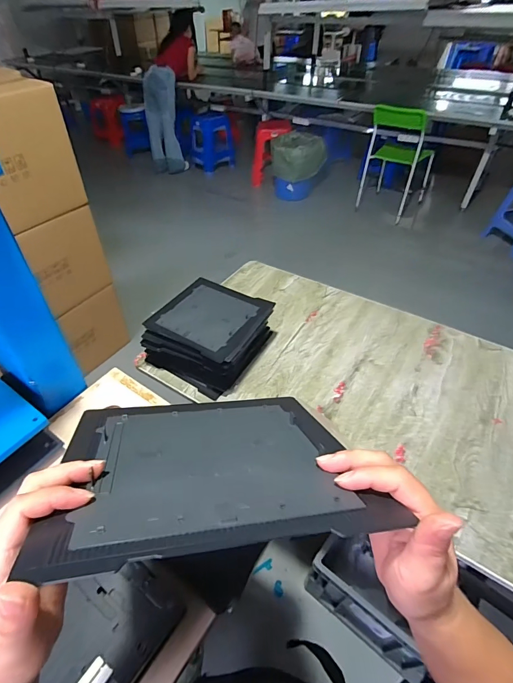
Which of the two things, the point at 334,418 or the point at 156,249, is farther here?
the point at 156,249

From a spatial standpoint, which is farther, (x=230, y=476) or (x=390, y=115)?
(x=390, y=115)

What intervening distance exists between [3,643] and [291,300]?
3.247 ft

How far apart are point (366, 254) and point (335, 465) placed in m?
2.57

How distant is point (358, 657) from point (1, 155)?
1792 mm

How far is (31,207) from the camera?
1.20m

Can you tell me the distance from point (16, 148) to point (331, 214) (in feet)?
6.71

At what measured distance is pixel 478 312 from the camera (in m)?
2.36

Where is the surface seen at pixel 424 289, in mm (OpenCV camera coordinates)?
(1106, -342, 2569)

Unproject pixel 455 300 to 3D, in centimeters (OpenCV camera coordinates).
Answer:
(126.2, -25.5, 247.4)

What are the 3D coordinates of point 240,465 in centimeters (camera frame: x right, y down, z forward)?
(-1.4, 10.2, 29.6)

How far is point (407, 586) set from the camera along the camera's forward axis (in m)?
0.24

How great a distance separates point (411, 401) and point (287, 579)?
743 mm

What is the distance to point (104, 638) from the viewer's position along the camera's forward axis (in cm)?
44.0

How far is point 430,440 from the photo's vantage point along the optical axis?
0.79 meters

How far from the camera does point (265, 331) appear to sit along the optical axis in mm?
948

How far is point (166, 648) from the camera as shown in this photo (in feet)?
1.57

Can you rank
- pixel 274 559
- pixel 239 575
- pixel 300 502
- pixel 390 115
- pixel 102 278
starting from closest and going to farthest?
pixel 300 502 → pixel 239 575 → pixel 274 559 → pixel 102 278 → pixel 390 115

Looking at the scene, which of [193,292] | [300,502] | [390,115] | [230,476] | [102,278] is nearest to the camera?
[300,502]

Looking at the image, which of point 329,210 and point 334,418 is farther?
point 329,210

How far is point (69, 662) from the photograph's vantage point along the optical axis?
0.42m

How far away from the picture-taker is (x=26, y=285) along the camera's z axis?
0.58 m

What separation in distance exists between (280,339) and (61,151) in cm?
100.0
